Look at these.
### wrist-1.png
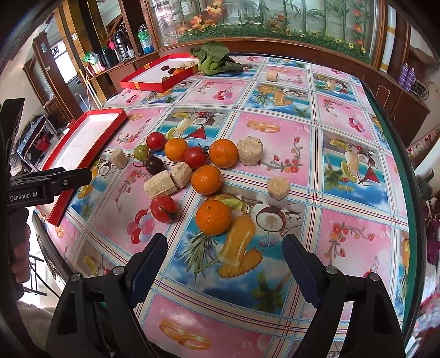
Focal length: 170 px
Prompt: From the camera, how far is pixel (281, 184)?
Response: Approximately 178 mm.

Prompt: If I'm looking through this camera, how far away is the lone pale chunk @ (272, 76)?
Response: About 334 mm from the camera.

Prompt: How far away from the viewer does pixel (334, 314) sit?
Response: It's 42 mm away.

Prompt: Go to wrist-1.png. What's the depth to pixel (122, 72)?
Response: Roughly 1100 mm from the viewpoint.

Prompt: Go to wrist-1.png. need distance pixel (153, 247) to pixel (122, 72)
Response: I'd say 1785 mm.

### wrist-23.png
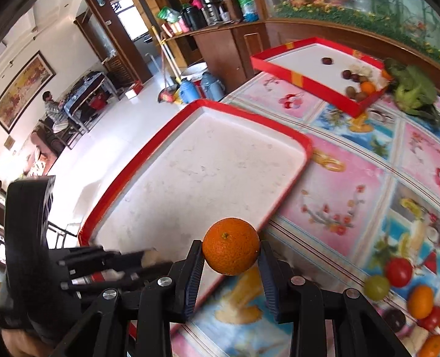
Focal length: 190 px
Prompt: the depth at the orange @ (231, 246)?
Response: The camera is 98 mm from the orange @ (231, 246).

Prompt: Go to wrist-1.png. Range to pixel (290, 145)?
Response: 231 mm.

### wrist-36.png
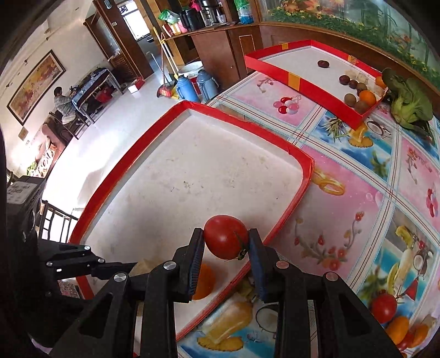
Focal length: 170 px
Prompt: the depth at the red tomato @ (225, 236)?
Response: 103 mm from the camera.

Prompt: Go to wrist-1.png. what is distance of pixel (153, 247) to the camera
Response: Maybe 89 mm.

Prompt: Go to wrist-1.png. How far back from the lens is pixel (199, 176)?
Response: I'd say 183 mm.

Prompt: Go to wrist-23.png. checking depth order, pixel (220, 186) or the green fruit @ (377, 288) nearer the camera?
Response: The green fruit @ (377, 288) is nearer.

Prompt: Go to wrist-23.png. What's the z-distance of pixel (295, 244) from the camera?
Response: 169 mm.

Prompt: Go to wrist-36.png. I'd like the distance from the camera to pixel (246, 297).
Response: Roughly 134 mm from the viewpoint.

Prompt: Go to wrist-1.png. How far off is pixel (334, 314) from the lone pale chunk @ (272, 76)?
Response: That's roughly 443 mm.

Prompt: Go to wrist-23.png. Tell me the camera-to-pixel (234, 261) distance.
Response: That's 97 mm.

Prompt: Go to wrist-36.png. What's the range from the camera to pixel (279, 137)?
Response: It's roughly 163 mm from the lens.

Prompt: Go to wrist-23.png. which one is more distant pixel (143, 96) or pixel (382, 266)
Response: It's pixel (143, 96).

